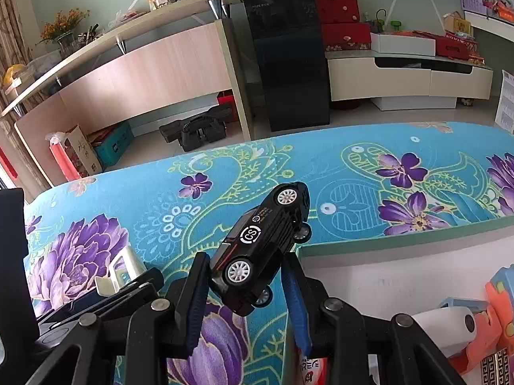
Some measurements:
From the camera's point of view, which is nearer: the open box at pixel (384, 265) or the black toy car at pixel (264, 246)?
Looks like the black toy car.
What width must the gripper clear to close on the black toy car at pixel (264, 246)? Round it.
Looks like 3cm.
